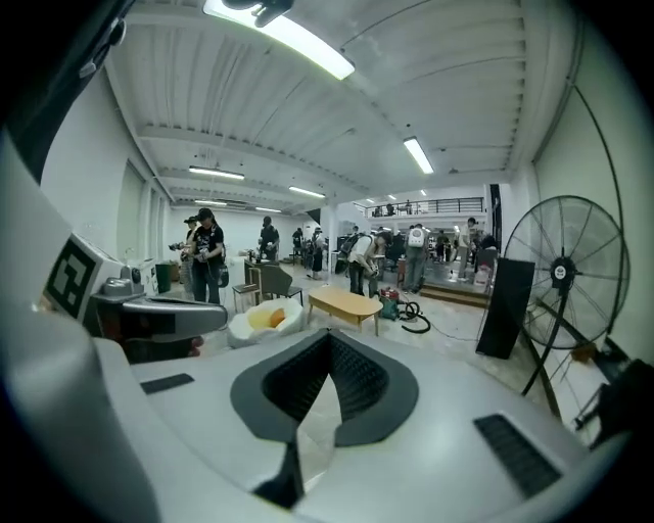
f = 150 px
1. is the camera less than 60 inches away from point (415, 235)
no
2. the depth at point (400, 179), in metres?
4.044 metres
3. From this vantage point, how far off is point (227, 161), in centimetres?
302.7 centimetres
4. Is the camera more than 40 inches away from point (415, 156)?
yes
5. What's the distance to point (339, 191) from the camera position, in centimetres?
529.7 centimetres
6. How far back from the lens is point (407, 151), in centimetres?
264.3 centimetres
